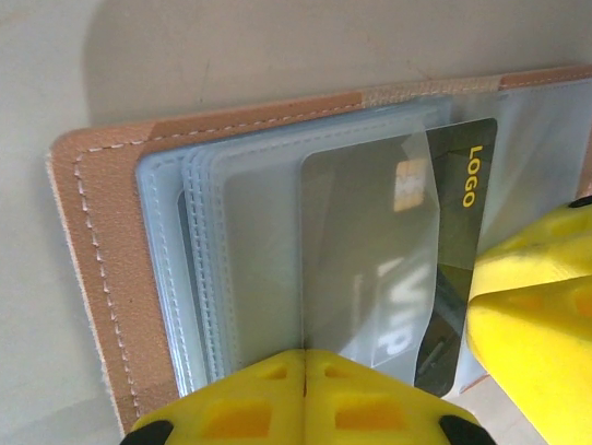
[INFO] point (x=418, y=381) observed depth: 12.0 cm
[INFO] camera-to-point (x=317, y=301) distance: 8.8 cm
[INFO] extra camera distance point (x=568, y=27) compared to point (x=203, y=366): 3.7 cm
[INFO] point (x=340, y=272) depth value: 8.9 cm
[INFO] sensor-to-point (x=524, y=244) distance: 11.6 cm
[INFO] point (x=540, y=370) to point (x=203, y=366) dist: 6.7 cm
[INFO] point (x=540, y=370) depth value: 8.7 cm
